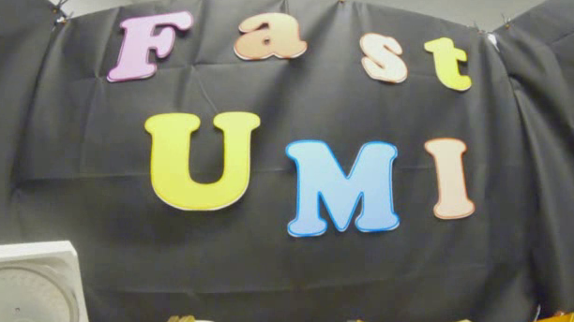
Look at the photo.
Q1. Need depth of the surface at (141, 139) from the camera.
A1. From the lens, the surface at (141, 139) is about 896 mm away.

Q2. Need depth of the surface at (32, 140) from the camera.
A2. From the lens, the surface at (32, 140) is about 808 mm away.

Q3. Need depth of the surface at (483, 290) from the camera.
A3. From the lens, the surface at (483, 290) is about 877 mm away.

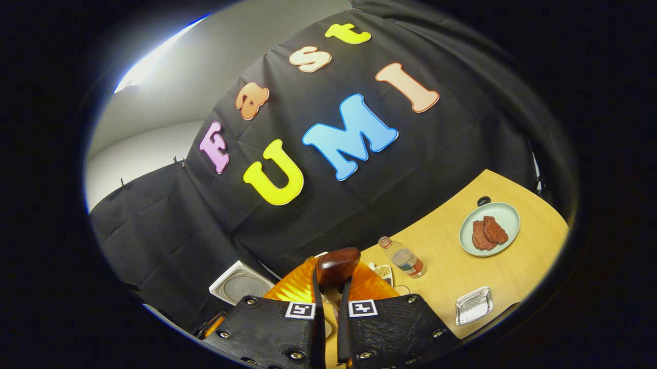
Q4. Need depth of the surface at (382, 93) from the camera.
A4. From the lens, the surface at (382, 93) is about 606 mm away.

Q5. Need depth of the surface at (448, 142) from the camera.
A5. From the lens, the surface at (448, 142) is about 575 mm away.

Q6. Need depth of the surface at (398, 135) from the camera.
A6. From the lens, the surface at (398, 135) is about 645 mm away.

